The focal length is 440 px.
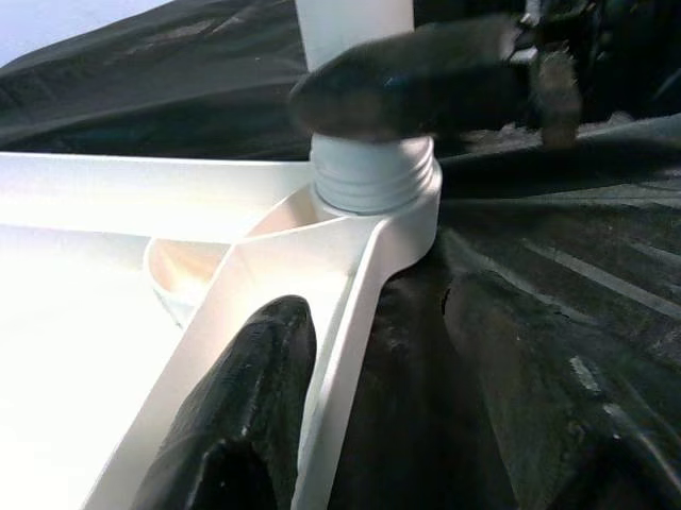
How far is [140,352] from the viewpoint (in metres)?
0.161

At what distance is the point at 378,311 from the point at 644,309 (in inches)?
3.48

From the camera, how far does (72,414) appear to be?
0.146 meters

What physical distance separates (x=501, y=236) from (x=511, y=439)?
0.112m

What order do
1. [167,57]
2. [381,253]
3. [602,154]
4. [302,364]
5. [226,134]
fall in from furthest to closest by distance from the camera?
[167,57] → [226,134] → [602,154] → [381,253] → [302,364]

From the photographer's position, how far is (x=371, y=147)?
13.3 cm

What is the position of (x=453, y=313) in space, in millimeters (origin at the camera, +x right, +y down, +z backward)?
(28, 16, -114)

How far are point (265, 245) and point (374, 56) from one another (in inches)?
2.79

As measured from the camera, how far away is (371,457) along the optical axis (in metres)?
0.122

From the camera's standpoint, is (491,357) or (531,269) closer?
(491,357)

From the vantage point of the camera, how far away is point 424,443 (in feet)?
0.401

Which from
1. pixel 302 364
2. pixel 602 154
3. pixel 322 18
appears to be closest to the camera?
pixel 302 364

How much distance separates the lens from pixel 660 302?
142mm

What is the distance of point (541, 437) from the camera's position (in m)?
0.063

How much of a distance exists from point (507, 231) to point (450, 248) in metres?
0.024

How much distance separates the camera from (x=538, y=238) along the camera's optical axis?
0.554ft

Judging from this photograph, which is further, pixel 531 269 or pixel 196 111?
pixel 196 111

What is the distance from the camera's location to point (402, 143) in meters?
0.136

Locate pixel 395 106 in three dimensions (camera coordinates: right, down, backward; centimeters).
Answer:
(1.2, -3.8, -10.8)

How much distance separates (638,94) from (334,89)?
0.086m

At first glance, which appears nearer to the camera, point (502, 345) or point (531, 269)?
point (502, 345)

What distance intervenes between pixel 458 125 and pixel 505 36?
0.075 feet

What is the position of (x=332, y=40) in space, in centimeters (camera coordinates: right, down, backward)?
(-0.4, -5.9, -11.7)
